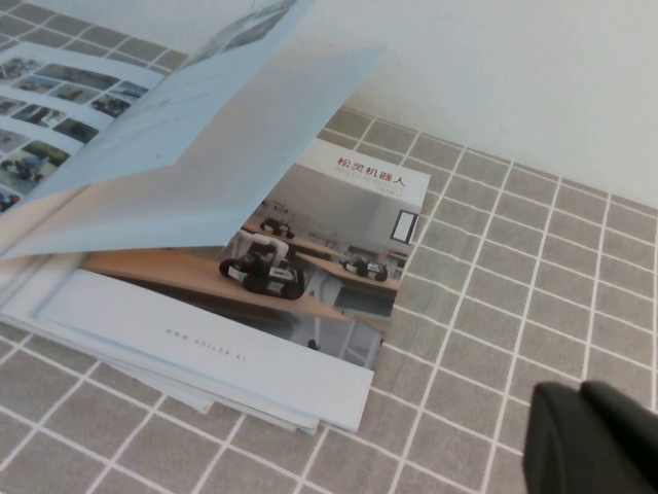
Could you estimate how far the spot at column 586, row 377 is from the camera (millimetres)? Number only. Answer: 440
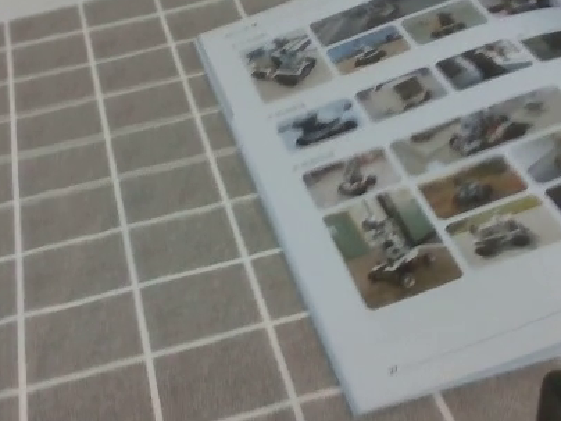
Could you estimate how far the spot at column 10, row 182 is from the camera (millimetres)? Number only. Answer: 422
